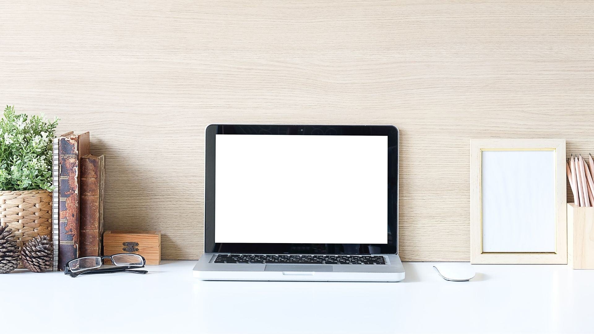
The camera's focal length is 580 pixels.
As the crow flies, the laptop keyboard located at (300, 258) to the laptop located at (302, 203) is 9.5 centimetres.
As the crow flies, the small wooden box located at (134, 243) to the white computer mouse located at (455, 271) is 52.4 centimetres.
As the crow flies, the eyeglasses located at (97, 261) to the wooden pencil located at (575, 181) is 78.7 centimetres.
As the crow flies, the point at (177, 150) to the point at (411, 191) is 40.8 centimetres.
As the crow flies, the point at (333, 89) to the point at (254, 38) is 16.0 centimetres.
Along the camera's viewing axis, the laptop keyboard located at (300, 258) is 94.6 centimetres out.
The distance between the lens and the eyeglasses located at (97, 261) is 92.4 centimetres.
Looking through the camera, the small wooden box located at (134, 243) is about 97.2 centimetres away.
